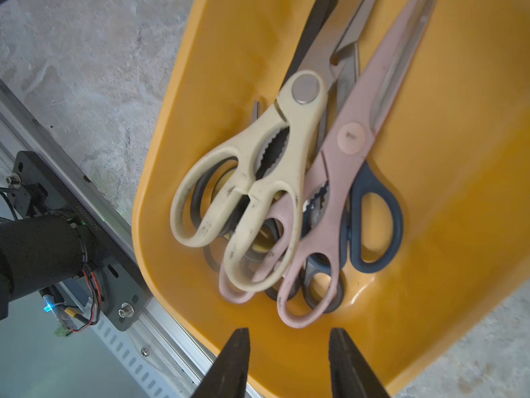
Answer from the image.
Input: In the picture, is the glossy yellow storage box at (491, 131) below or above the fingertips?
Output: above
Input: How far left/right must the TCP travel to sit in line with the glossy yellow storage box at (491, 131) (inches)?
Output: 4.4 inches right
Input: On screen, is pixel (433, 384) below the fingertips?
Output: yes
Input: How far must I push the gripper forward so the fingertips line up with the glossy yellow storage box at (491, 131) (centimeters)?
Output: 6.9 centimeters
